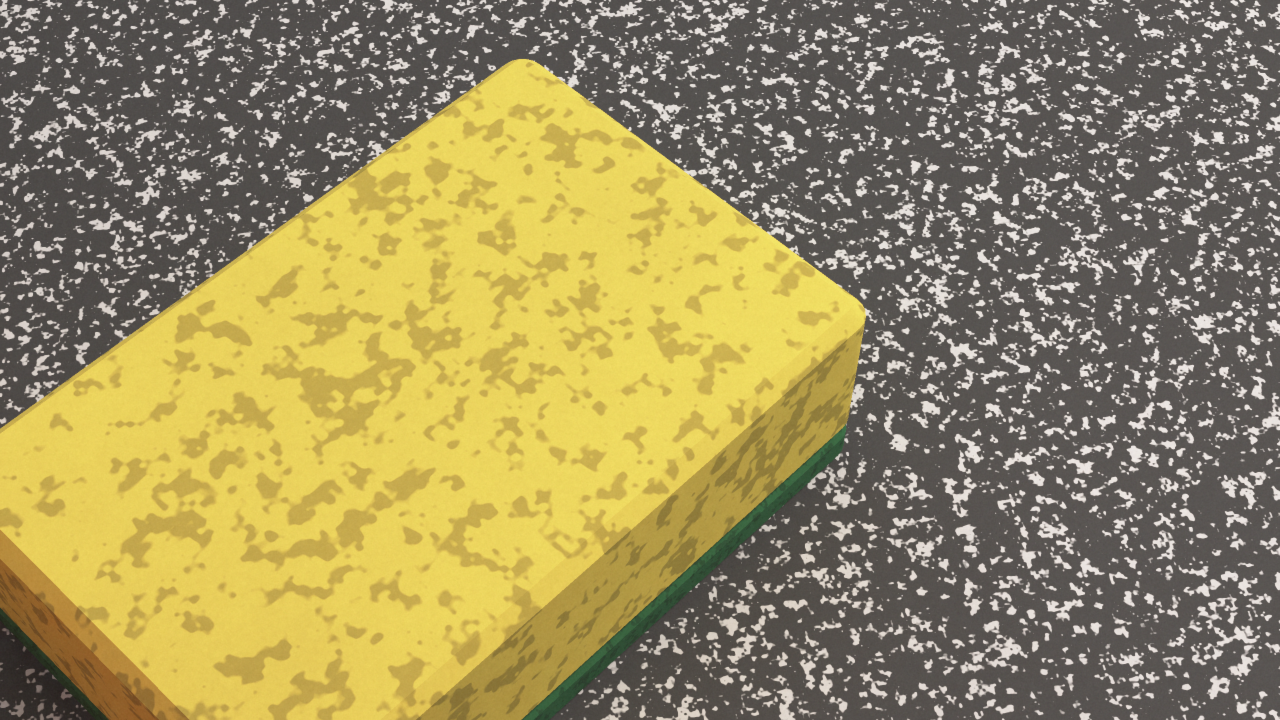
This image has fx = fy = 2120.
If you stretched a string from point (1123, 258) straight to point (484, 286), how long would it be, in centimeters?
10.4

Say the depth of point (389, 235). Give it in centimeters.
27.5

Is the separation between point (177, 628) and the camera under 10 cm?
no

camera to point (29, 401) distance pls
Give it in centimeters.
29.9

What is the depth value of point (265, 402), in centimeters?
26.0

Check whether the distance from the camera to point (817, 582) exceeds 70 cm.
no

